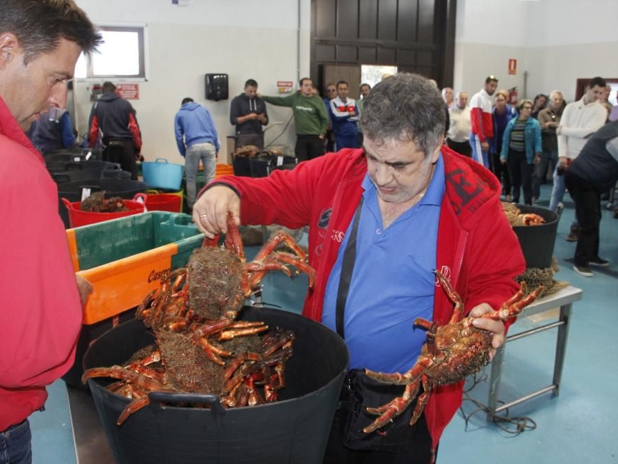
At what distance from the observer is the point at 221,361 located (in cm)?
140

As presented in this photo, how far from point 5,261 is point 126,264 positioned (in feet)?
2.71

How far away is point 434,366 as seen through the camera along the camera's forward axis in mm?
1480

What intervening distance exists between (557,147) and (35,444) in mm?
8874

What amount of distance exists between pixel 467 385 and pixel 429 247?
2.25m

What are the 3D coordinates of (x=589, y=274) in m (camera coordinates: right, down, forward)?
(2.65, 0.40, 5.37)

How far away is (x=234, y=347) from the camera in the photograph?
5.06 feet

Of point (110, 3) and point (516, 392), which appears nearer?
point (516, 392)

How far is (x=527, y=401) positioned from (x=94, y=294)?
2587mm

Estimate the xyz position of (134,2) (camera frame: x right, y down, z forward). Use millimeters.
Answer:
(-2748, -3613, 8770)

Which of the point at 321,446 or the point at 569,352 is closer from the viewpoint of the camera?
the point at 321,446

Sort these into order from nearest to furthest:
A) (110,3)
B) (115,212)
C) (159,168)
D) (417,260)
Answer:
(417,260) < (115,212) < (159,168) < (110,3)

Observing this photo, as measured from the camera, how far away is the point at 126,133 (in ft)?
24.5

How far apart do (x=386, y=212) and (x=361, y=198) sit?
8 centimetres

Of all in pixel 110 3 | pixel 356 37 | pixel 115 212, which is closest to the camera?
pixel 115 212

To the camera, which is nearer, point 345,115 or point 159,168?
point 159,168

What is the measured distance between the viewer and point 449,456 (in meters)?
2.77

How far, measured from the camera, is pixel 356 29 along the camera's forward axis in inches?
434

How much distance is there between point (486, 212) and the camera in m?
1.53

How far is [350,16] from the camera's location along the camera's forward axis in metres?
10.9

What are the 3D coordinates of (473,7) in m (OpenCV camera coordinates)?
(3.44, -4.70, 11.85)

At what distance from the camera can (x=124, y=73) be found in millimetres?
8929

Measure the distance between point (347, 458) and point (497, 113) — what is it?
858 cm
